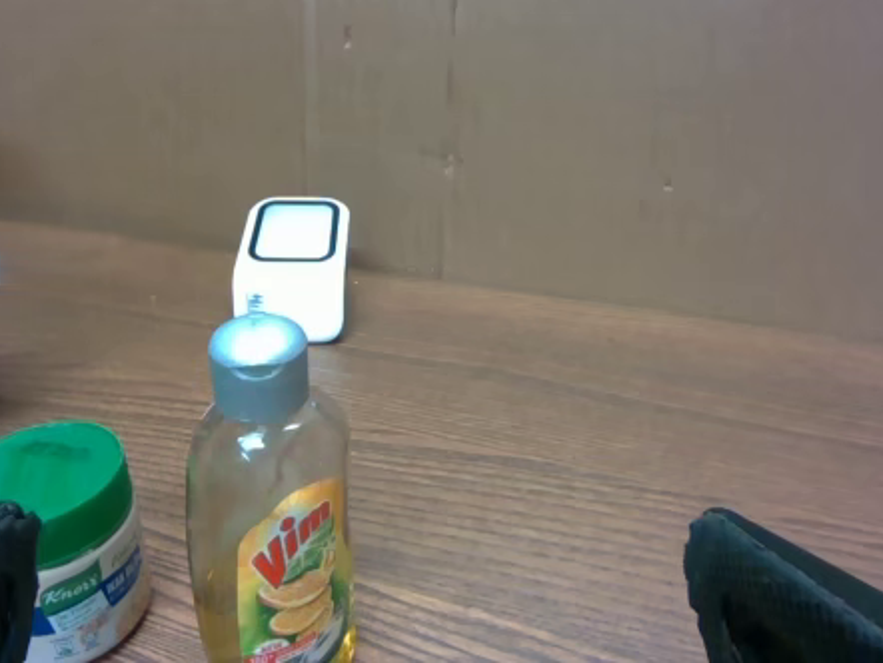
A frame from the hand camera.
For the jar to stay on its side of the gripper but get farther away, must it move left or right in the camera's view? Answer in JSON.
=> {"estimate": "left"}
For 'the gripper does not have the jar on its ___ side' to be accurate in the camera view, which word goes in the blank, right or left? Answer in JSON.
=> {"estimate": "right"}
